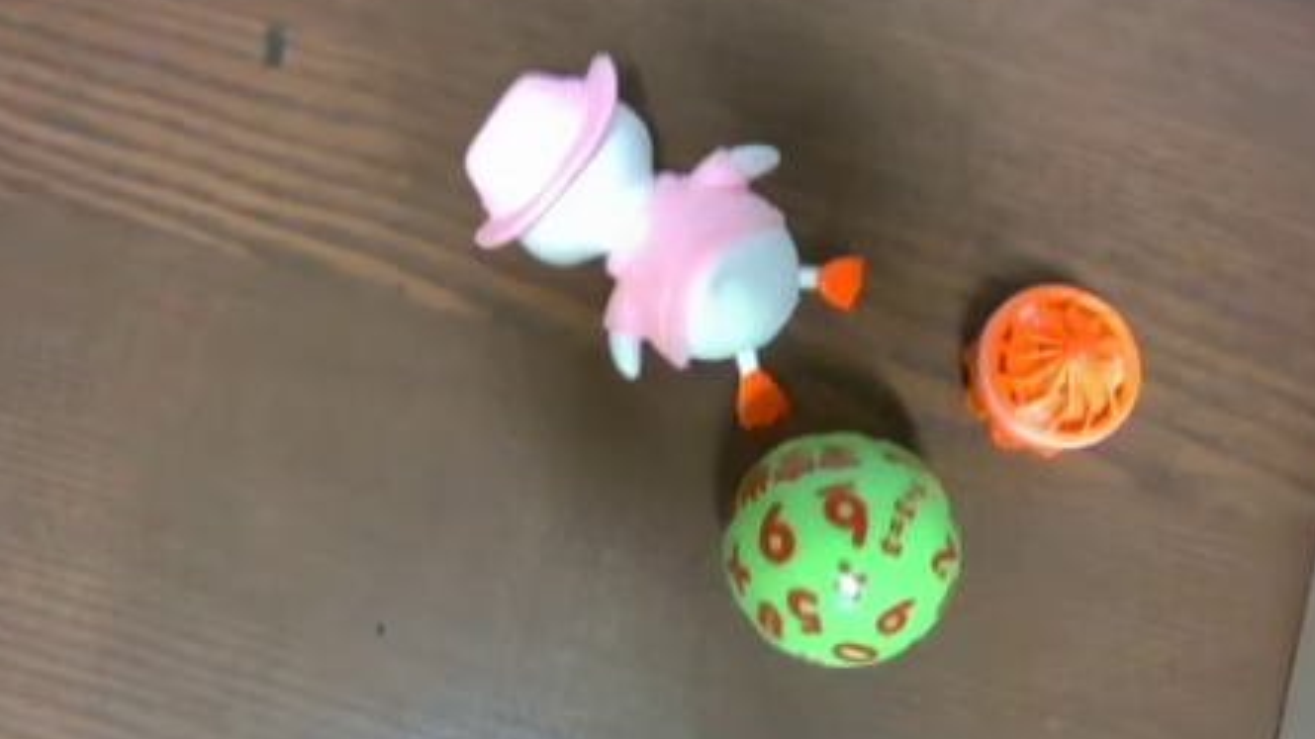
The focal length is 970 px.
- To grasp the orange toy seen at (1055,375), what opening width is needed?
- I'd put it at 0.056 m.
- What does the green ball measure across?
- 0.061 m, roughly.
